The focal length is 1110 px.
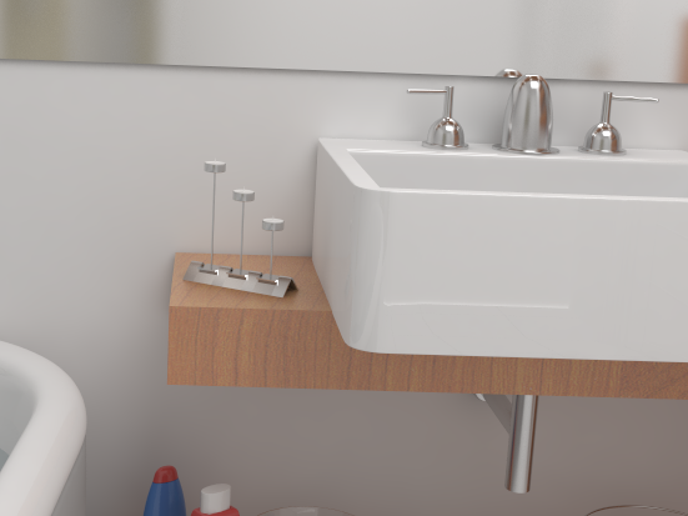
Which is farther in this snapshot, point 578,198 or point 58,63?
point 58,63

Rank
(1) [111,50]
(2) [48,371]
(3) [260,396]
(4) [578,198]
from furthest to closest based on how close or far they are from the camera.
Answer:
1. (3) [260,396]
2. (1) [111,50]
3. (2) [48,371]
4. (4) [578,198]

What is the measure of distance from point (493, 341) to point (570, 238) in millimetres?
168

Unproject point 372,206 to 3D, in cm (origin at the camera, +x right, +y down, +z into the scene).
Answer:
(4, -7, 144)

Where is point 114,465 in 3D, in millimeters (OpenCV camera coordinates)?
(-429, 388, 2051)

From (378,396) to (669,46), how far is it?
807mm

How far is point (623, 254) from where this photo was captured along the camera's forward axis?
1491mm

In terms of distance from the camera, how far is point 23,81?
6.14 ft

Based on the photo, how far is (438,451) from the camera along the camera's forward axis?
6.96 ft

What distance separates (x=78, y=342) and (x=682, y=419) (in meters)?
1.14

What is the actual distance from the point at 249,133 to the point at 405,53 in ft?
1.00

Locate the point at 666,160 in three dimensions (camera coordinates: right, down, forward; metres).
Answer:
(0.53, -0.16, 1.90)

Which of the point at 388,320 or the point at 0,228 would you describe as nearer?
the point at 388,320

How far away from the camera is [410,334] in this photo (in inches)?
58.3

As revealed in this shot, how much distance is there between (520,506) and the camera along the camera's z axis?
2167 mm

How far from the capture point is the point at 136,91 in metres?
1.90

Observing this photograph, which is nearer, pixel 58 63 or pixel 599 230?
pixel 599 230

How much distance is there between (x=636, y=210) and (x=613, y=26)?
0.60 meters

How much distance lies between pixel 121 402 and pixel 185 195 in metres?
0.41

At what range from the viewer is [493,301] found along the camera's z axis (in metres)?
1.48

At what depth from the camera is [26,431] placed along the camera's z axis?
4.90ft

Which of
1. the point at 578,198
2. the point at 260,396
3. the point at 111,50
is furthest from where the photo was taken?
the point at 260,396

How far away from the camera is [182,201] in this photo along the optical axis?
195cm
